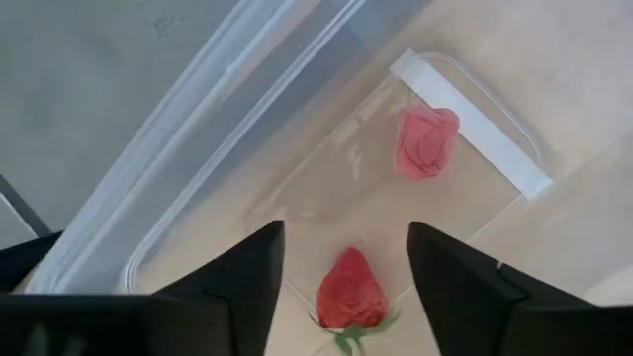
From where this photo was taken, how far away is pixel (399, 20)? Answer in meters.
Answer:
0.13 m
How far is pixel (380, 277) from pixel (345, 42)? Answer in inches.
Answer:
4 in
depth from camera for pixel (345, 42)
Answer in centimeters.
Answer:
14 cm
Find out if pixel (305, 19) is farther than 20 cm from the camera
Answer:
no
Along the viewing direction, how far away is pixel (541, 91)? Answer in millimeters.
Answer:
124 mm
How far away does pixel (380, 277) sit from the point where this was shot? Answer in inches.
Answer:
6 in
